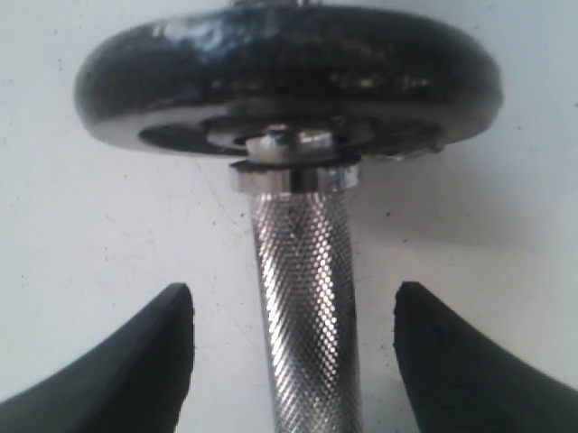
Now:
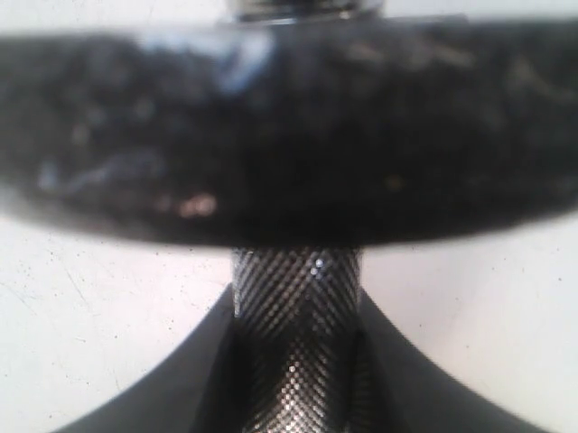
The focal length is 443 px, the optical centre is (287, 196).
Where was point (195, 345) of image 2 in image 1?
on the gripper
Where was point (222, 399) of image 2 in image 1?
on the gripper
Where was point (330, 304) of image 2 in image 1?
moved
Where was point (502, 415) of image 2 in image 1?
on the gripper
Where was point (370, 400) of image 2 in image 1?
on the gripper
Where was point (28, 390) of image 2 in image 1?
out of view
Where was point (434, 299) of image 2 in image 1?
out of view
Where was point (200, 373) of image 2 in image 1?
on the gripper
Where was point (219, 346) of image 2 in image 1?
on the gripper
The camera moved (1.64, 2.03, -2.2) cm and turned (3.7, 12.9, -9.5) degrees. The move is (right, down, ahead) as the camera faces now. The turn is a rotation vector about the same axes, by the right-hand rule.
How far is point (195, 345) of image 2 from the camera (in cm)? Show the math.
Same point in image 1: it moves with the camera, so can't triangulate
Depth ≈ 8.4 cm
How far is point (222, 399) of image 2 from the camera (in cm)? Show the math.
Same point in image 1: it moves with the camera, so can't triangulate
Depth ≈ 7.3 cm
